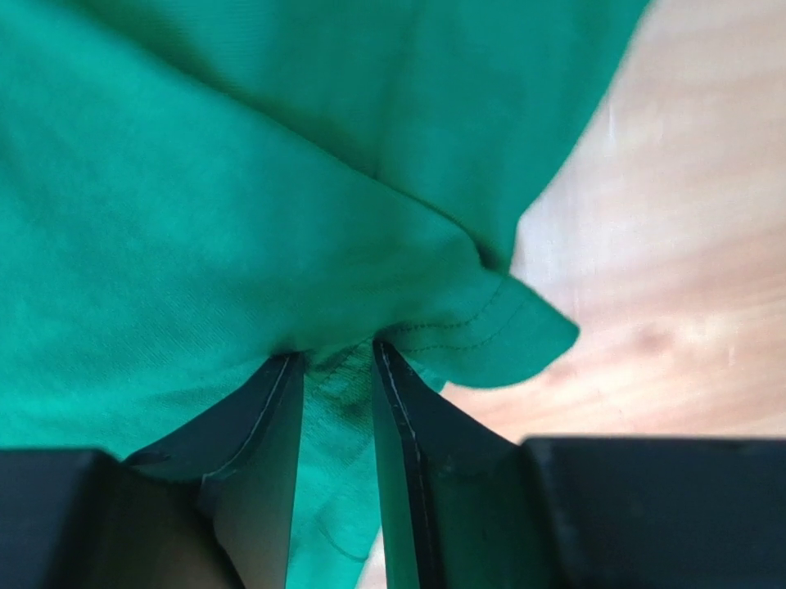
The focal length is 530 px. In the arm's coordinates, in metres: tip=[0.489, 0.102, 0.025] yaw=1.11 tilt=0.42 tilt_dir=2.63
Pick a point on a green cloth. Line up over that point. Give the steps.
Green cloth: pixel (160, 189)
Spot straight below the gripper: (335, 349)
Error right in the image ≈ -0.042 m
Error up in the image ≈ 0.047 m
Image right, in the arm's axes = (cos(yaw), sin(yaw)) = (cos(1.11), sin(1.11)) = (0.445, 0.896)
Image up, in the arm's axes = (-sin(yaw), cos(yaw)) = (-0.896, 0.445)
Move = error right · image right + error up · image up = -0.042 · (0.445, 0.896) + 0.047 · (-0.896, 0.445) = (-0.061, -0.017) m
New position = tip + move = (0.489, 0.102) + (-0.061, -0.017) = (0.428, 0.085) m
Length of the move = √((-0.061)² + (-0.017)²) = 0.063 m
Already lined up (within 0.02 m)? 0.063 ≥ 0.02, so no
